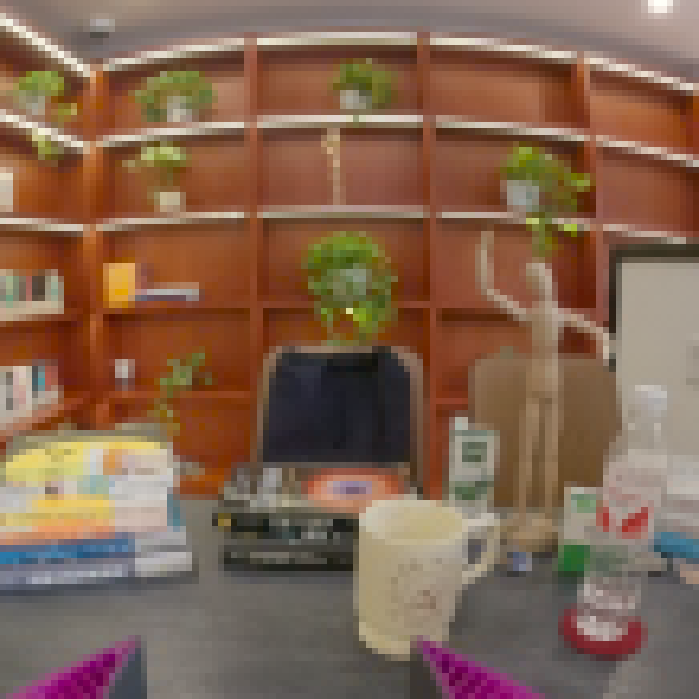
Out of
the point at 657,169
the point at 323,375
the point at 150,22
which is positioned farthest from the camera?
the point at 657,169

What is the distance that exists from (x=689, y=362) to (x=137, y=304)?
2.389 meters

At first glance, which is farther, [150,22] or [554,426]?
[150,22]

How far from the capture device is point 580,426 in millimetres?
1204

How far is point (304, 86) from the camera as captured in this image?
253.4cm

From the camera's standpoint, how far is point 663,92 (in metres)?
2.443

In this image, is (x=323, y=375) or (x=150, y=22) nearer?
(x=323, y=375)

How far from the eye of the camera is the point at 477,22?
7.809 ft

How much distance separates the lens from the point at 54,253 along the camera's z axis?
2.538 metres

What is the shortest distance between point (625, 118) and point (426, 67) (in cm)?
108.4

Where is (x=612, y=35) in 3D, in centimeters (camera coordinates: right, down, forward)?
(138.2, -163.3, 225.0)

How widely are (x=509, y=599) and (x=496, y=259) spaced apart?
2.237m

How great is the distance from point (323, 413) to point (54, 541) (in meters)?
0.772

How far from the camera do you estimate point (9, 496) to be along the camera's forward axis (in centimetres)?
51.7

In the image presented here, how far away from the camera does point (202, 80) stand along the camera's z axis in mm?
2375

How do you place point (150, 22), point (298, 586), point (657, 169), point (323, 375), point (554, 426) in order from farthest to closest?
point (657, 169) → point (150, 22) → point (323, 375) → point (554, 426) → point (298, 586)

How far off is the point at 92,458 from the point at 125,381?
2.328m

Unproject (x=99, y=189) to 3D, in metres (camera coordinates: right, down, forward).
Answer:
(-1.220, -0.847, 2.553)

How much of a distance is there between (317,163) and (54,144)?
121.9cm

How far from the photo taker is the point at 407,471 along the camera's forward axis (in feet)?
2.396

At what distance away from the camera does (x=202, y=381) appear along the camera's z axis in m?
2.744

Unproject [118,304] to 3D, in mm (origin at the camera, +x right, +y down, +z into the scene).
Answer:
(-1124, -246, 2604)

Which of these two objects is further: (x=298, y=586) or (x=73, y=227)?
(x=73, y=227)
